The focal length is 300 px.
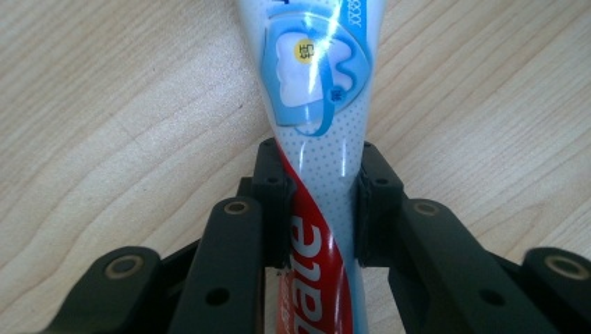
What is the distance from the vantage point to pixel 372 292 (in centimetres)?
13.3

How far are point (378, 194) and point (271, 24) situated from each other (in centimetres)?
5.0

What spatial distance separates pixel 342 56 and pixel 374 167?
31 mm

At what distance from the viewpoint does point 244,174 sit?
0.122 meters

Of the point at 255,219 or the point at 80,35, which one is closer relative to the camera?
the point at 255,219

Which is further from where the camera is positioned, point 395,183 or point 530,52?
point 530,52

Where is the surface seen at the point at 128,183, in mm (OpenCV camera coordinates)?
(-65, 6, 118)

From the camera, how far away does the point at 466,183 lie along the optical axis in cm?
13.0

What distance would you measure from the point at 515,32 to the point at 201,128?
0.440 ft

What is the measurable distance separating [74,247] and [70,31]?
8.2 cm

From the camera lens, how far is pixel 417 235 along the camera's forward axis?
6.5 cm

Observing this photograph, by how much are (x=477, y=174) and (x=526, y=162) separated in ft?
0.075

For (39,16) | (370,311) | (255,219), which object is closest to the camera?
(255,219)

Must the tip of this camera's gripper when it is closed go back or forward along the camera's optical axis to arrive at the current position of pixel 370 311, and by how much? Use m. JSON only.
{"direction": "forward", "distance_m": 0.023}

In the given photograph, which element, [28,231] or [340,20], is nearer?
[340,20]

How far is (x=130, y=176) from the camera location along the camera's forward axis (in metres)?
0.118

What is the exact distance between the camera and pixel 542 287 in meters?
0.056

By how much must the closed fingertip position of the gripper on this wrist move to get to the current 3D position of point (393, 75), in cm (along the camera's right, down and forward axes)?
(3.0, -3.9, 1.0)

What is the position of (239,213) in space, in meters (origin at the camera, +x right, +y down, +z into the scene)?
(-0.013, 0.011, 0.072)

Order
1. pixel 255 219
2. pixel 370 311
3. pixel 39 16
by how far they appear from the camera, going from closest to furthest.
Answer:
pixel 255 219
pixel 39 16
pixel 370 311

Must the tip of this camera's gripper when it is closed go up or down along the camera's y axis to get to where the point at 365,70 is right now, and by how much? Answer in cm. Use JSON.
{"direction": "up", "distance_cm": 2.7}

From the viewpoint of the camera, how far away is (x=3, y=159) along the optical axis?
0.113 m

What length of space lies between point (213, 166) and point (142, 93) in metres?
0.038

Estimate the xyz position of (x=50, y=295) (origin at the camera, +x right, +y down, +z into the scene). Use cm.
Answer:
(-9.9, 5.2, 12.1)

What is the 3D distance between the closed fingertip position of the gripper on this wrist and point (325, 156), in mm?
32

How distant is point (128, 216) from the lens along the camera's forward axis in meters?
0.120

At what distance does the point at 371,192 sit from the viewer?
0.077m
